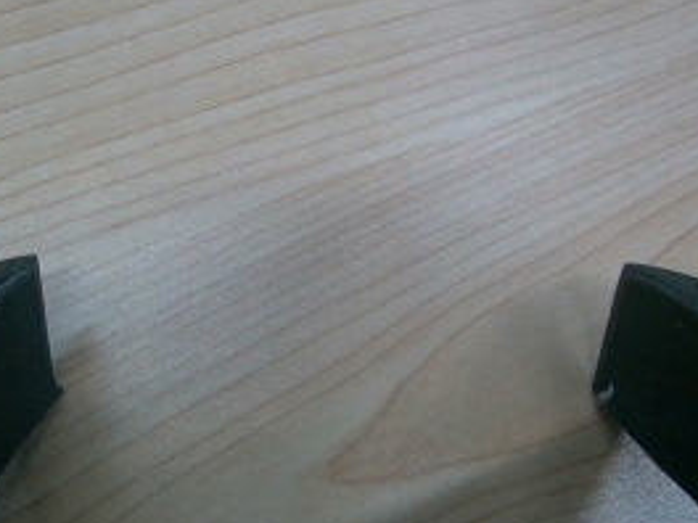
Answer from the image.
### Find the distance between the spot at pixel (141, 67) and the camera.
119 millimeters

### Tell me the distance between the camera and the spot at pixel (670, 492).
96 millimeters

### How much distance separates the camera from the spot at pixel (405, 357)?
100 millimeters

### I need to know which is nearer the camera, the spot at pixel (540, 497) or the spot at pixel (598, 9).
the spot at pixel (540, 497)

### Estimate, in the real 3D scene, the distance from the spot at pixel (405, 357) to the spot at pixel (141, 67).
82 millimeters

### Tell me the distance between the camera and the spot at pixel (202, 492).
86 millimeters

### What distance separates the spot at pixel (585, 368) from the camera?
104 millimeters

